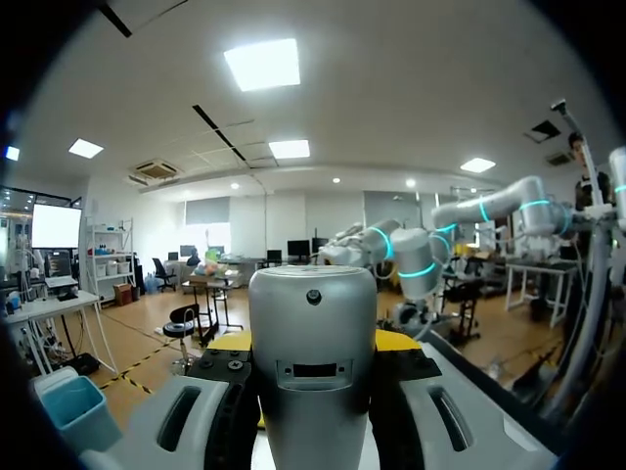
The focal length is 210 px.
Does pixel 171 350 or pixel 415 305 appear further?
pixel 415 305

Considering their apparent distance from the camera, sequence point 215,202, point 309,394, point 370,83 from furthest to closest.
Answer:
1. point 215,202
2. point 370,83
3. point 309,394

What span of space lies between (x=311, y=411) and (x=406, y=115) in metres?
2.764

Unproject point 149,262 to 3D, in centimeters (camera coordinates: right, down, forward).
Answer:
(-424.0, 52.5, 392.4)

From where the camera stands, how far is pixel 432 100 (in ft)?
5.304

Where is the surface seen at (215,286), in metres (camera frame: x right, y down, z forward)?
(-0.987, 0.429, 1.803)

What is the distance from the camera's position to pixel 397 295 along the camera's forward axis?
3894 mm

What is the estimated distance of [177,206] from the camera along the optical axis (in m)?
4.949

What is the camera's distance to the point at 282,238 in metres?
4.921

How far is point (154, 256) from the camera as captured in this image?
4117 millimetres

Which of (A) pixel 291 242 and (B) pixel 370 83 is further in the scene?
(A) pixel 291 242

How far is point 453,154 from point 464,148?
31.7 centimetres

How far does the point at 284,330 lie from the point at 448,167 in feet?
15.500

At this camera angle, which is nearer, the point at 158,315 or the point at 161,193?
the point at 158,315

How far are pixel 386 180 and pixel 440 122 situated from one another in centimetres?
235.9

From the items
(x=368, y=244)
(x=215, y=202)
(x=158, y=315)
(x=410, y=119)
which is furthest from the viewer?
(x=215, y=202)

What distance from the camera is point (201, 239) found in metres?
4.789

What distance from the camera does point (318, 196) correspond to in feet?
16.197

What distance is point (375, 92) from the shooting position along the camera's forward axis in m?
1.679

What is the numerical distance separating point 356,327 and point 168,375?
6.765 feet

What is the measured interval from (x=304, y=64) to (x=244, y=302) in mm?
4012

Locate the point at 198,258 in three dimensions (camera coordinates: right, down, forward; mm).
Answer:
(-2857, 405, 4357)

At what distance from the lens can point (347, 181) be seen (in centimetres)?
452.3
